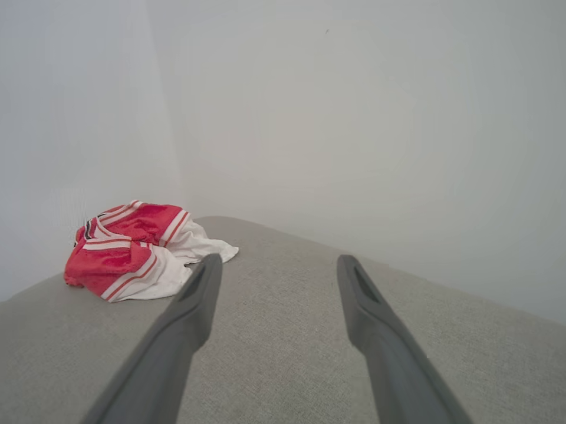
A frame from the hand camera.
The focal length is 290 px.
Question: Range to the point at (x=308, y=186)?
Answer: Approximately 64 centimetres.

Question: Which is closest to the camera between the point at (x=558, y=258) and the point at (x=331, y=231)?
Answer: The closer one is the point at (x=558, y=258).

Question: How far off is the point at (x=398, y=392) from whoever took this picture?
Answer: Depth: 6 centimetres.

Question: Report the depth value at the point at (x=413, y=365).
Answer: About 7 centimetres.

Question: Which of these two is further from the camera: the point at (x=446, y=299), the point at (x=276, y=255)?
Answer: The point at (x=276, y=255) sits farther back.

